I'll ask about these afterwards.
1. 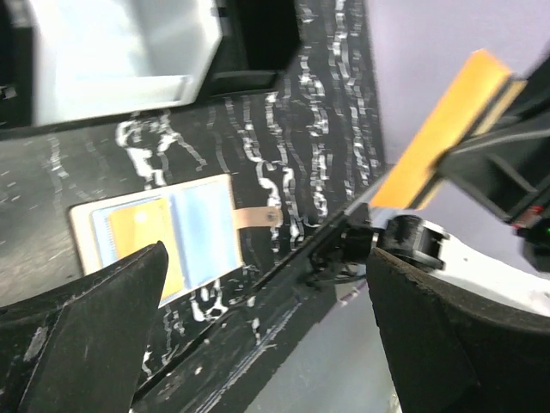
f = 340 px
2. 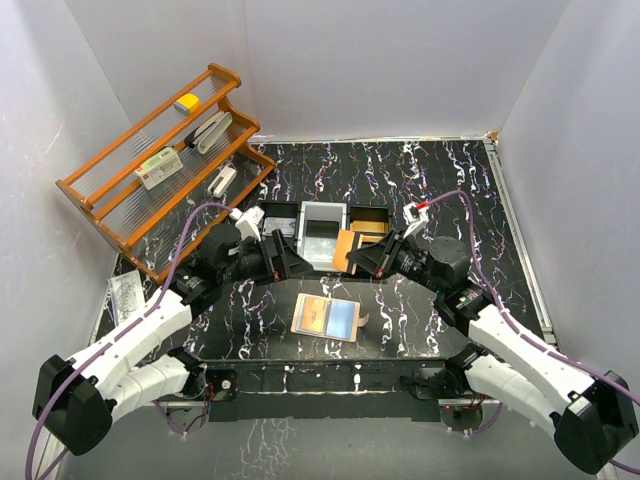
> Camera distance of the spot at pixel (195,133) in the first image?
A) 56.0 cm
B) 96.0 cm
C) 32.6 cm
C
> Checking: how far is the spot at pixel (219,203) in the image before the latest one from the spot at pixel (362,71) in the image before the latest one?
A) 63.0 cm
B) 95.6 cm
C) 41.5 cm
C
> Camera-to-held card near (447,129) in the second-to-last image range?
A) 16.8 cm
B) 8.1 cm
A
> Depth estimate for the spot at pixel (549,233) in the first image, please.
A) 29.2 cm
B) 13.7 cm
A
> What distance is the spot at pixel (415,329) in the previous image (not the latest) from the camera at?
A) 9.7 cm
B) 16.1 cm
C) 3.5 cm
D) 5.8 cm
A
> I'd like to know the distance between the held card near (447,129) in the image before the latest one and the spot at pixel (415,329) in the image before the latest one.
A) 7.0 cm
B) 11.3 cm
B
